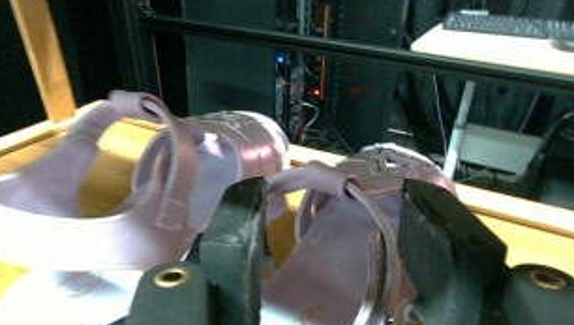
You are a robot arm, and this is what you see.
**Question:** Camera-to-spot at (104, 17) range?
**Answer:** 133.8 centimeters.

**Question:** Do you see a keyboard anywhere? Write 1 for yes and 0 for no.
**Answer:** 1

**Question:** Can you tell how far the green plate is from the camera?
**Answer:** Not in this picture.

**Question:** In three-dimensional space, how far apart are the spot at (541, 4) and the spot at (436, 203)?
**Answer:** 174.7 centimeters.

